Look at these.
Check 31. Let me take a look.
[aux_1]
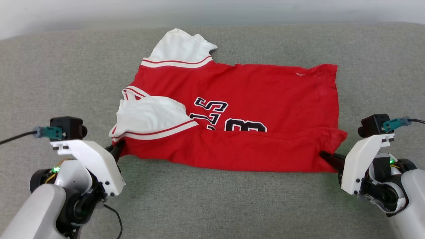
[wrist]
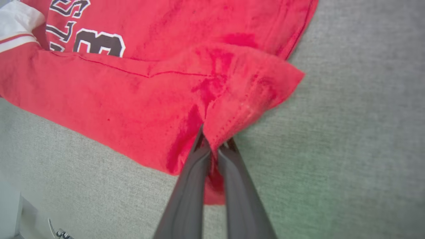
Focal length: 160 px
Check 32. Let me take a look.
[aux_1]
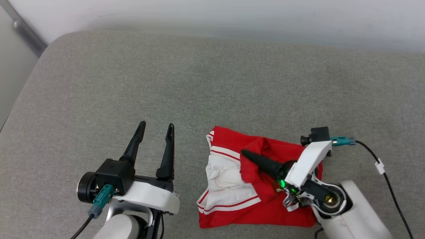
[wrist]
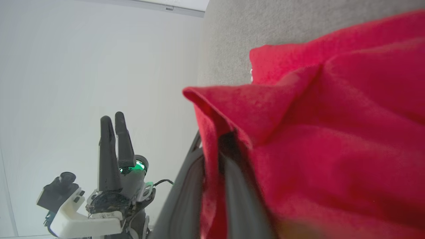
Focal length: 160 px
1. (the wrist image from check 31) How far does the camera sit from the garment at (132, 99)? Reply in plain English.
Depth: 13.2 centimetres.
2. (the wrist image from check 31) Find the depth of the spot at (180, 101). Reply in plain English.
Around 11.8 centimetres.
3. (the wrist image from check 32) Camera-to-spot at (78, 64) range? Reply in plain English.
The depth is 63.6 centimetres.
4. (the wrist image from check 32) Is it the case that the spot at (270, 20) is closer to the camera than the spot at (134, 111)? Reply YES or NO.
YES
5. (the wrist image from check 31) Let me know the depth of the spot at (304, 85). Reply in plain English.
9.7 centimetres or so.
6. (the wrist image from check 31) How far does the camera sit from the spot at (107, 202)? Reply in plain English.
Looks like 15.2 centimetres.
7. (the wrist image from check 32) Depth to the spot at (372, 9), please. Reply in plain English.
8.3 centimetres or so.
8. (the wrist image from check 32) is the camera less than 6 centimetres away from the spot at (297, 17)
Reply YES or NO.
NO
